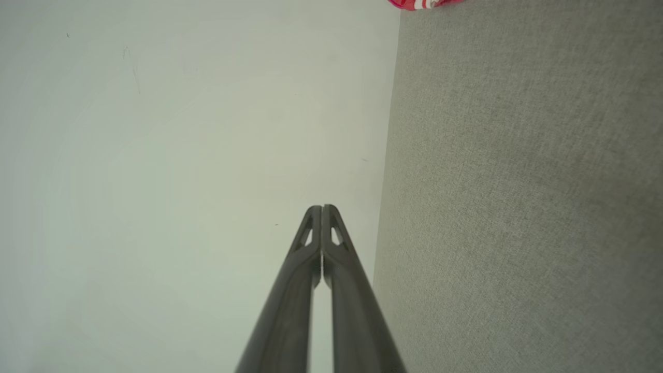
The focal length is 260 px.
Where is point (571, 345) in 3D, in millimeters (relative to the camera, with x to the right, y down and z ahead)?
(133, 77, 132)

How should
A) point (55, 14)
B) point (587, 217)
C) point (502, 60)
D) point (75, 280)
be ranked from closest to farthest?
point (587, 217), point (502, 60), point (55, 14), point (75, 280)

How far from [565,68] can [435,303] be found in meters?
0.236

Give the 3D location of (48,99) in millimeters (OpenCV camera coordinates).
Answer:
(-526, -198, 443)

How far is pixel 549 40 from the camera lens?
0.135 meters

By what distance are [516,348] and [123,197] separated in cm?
68.2

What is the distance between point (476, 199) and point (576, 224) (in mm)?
80

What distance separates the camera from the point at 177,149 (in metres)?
0.507

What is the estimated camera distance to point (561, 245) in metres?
0.137

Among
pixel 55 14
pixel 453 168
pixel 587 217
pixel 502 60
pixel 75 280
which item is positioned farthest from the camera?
pixel 75 280

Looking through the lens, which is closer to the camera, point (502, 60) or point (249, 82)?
point (502, 60)

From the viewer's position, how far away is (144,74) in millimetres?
454

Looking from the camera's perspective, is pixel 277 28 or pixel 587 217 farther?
pixel 277 28

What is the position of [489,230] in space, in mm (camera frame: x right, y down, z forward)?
(121, 19, 191)

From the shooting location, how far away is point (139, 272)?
0.591m

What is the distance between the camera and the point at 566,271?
0.441 feet

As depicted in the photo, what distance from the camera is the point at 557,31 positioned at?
131 mm

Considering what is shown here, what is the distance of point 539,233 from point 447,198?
0.105 metres

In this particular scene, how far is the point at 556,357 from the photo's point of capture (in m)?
0.140

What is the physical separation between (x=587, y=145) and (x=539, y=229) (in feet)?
0.173

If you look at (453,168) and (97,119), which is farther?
(97,119)

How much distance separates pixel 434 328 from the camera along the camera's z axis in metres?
0.285

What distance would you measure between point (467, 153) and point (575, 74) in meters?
0.095
